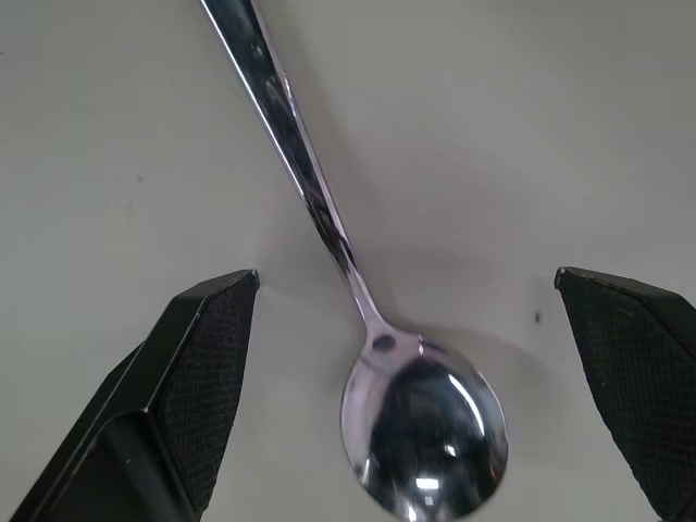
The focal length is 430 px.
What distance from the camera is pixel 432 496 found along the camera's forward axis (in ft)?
0.322

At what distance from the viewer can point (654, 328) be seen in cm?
6.9

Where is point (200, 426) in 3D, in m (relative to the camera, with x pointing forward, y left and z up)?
(0.068, 0.023, -0.027)

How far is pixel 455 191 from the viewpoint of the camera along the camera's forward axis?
0.105 metres

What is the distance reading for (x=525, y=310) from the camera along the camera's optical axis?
0.375ft

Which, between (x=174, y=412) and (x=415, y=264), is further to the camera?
(x=415, y=264)

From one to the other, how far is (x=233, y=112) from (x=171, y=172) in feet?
0.064

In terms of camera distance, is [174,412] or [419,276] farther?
[419,276]

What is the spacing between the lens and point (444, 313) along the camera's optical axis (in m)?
0.112

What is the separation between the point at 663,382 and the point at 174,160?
0.331 feet

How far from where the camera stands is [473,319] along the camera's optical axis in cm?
11.4

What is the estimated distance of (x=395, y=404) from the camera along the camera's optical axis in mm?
98

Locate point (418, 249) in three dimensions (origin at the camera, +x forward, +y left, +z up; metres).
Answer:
(0.107, -0.019, 0.003)

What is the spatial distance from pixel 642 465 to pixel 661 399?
0.014m

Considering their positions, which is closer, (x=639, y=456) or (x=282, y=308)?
(x=639, y=456)

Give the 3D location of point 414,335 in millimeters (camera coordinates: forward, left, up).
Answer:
(111, -19, -19)

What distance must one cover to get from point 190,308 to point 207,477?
0.028 metres

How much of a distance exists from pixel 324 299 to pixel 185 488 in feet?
0.174

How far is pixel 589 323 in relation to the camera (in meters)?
0.088

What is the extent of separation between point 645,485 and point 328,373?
68 mm

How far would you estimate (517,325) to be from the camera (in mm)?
115
